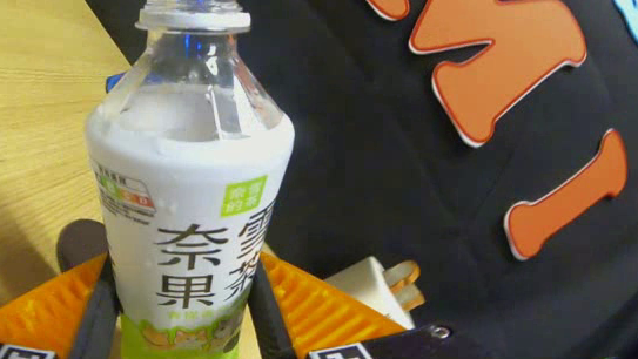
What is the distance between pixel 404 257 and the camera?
629 millimetres

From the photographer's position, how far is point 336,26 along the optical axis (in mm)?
513

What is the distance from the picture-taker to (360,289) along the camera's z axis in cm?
47.2

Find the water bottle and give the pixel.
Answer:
(189,214)

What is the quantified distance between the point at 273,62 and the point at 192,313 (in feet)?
1.598

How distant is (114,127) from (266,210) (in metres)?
0.049

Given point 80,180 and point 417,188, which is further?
point 417,188

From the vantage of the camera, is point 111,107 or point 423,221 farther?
point 423,221

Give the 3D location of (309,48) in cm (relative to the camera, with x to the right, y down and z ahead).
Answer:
(-0.7, -21.4, 52.5)

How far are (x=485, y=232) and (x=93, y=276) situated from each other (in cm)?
62.5

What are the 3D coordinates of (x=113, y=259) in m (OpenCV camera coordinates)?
(-0.062, 0.033, 0.106)

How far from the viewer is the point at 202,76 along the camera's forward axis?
86mm

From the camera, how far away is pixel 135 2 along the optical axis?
48.8 centimetres

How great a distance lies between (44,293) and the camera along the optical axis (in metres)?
0.099

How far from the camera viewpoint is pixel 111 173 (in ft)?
0.265

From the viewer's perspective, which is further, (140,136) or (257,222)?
(257,222)

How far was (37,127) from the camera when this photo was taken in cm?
26.4

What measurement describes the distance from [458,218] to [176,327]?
1.850ft
